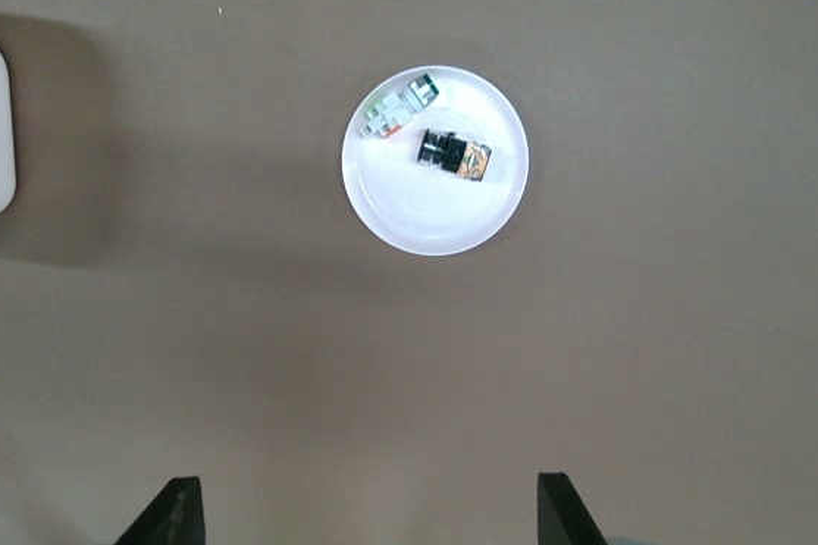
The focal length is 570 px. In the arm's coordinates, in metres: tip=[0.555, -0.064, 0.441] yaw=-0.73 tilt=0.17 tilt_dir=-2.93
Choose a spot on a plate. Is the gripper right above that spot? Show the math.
Plate: pixel (433, 226)
Where the gripper would land: (435, 227)
Error right in the image ≈ -0.002 m
Error up in the image ≈ 0.001 m
Image right, in the arm's axes = (cos(yaw), sin(yaw)) = (cos(-0.73), sin(-0.73)) = (0.745, -0.667)
Image up, in the arm's axes = (-sin(yaw), cos(yaw)) = (0.667, 0.745)
Move = error right × image right + error up × image up = -0.002 × (0.745, -0.667) + 0.001 × (0.667, 0.745) = (-0.001, 0.002) m
Target = tip + move = (0.555, -0.064) + (-0.001, 0.002) = (0.554, -0.062) m
Length of the move = √((-0.001)² + 0.002²) = 0.002 m
Lined up (within 0.02 m)? 0.002 < 0.02, so yes
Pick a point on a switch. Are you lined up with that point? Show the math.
Switch: pixel (455, 153)
Where the gripper would land: (435, 227)
Error right in the image ≈ 0.021 m
Error up in the image ≈ 0.076 m
Image right, in the arm's axes = (cos(yaw), sin(yaw)) = (cos(-0.73), sin(-0.73)) = (0.745, -0.667)
Image up, in the arm's axes = (-sin(yaw), cos(yaw)) = (0.667, 0.745)
Move = error right × image right + error up × image up = 0.021 × (0.745, -0.667) + 0.076 × (0.667, 0.745) = (0.066, 0.043) m
Target = tip + move = (0.555, -0.064) + (0.066, 0.043) = (0.621, -0.021) m
Length of the move = √(0.066² + 0.043²) = 0.079 m
Lined up (within 0.02 m)? 0.079 ≥ 0.02, so no
